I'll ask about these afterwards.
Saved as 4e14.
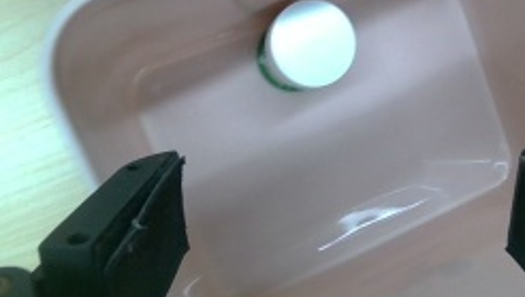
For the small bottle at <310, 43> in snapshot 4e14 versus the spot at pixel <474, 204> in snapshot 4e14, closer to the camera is the small bottle at <310, 43> in snapshot 4e14.
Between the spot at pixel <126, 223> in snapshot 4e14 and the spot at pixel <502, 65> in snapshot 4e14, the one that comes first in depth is the spot at pixel <126, 223> in snapshot 4e14.
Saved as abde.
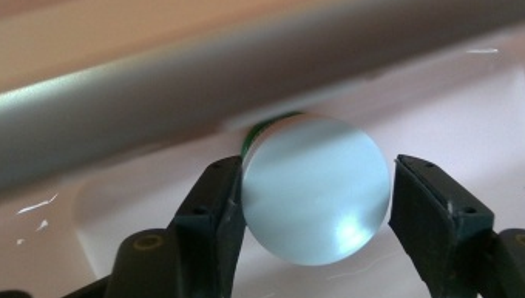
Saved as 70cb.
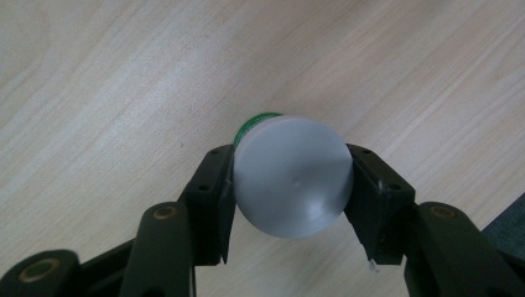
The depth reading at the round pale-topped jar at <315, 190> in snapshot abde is 8.2 cm.
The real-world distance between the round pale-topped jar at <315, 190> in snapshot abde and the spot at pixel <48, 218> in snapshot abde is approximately 11.1 cm.
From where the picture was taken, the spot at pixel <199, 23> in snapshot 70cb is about 12.5 cm away.
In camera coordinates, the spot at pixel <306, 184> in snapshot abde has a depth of 8.2 cm.
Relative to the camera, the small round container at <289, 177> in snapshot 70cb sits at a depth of 8.3 cm.
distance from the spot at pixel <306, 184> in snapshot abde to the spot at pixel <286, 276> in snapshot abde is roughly 8.0 cm
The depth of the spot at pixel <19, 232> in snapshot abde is 13.5 cm.
